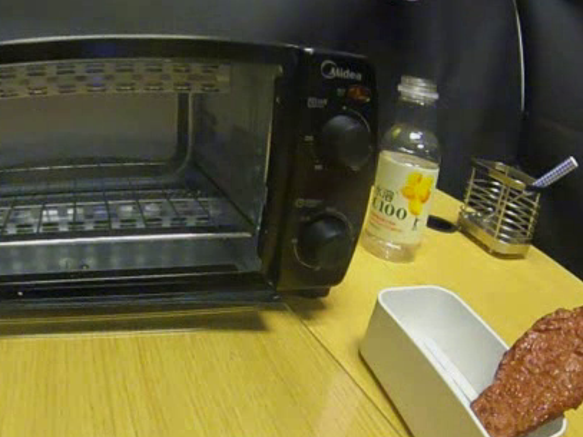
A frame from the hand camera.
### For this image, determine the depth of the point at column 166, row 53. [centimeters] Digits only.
21.7

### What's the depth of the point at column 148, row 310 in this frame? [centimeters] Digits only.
27.0

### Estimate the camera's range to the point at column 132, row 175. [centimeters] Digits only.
40.6

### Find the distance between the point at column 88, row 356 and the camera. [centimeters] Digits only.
22.4

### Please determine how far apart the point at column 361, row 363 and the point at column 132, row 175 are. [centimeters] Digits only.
27.6

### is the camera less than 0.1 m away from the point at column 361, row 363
No.

